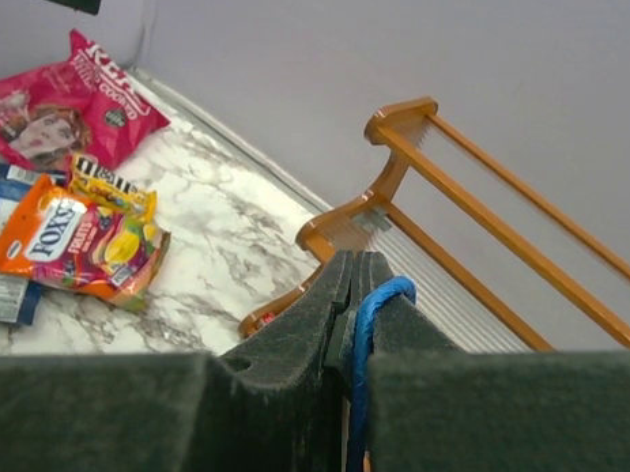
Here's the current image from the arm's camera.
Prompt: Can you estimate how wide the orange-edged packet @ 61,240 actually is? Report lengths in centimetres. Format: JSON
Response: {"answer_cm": 15.9}

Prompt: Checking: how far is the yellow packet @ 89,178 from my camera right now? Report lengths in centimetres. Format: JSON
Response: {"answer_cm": 65.4}

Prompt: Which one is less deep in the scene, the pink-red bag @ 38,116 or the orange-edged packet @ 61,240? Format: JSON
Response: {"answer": "orange-edged packet"}

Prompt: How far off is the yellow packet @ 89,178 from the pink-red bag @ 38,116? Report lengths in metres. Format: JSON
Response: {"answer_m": 0.121}

